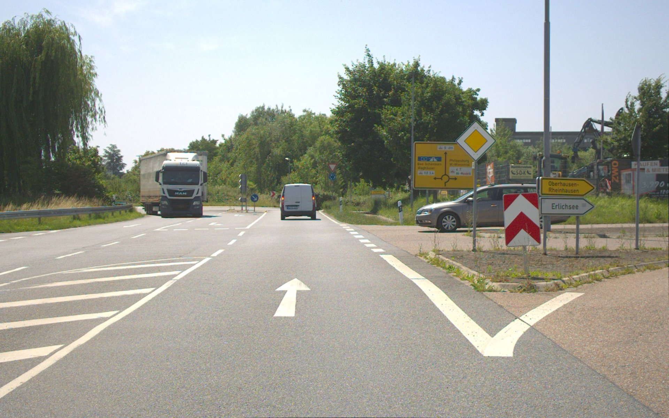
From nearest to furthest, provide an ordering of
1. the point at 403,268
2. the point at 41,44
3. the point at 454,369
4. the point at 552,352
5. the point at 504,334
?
the point at 454,369
the point at 552,352
the point at 504,334
the point at 403,268
the point at 41,44

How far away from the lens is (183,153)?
72.8 m

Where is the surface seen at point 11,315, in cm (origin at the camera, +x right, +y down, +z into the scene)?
(-389, 133, 1448)

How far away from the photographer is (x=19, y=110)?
7661cm

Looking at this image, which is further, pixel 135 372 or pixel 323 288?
pixel 323 288

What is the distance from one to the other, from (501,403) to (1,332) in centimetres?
632

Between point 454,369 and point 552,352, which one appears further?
point 552,352

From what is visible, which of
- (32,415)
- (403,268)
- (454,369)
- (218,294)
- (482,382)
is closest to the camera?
(32,415)

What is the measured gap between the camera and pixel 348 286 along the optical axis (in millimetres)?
17756

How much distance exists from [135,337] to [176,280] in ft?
21.9

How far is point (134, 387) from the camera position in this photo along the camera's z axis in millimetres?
9274

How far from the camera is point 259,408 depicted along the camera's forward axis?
8.36 metres

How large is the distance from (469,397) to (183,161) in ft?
209

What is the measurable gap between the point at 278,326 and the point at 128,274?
8.12m

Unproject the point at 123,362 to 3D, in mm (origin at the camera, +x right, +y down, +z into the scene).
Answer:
(-1862, 1400, 10656)

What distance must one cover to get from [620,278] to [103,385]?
11.2m

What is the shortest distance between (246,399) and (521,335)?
4.32m

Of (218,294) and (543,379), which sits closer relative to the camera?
(543,379)

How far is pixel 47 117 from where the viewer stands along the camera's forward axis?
77.3 metres

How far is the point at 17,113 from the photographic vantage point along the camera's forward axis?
252 ft

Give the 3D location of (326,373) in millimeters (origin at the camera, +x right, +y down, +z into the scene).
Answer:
(-49, 1398, 9927)

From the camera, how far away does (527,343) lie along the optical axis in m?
11.5

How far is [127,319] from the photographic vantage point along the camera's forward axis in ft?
45.3
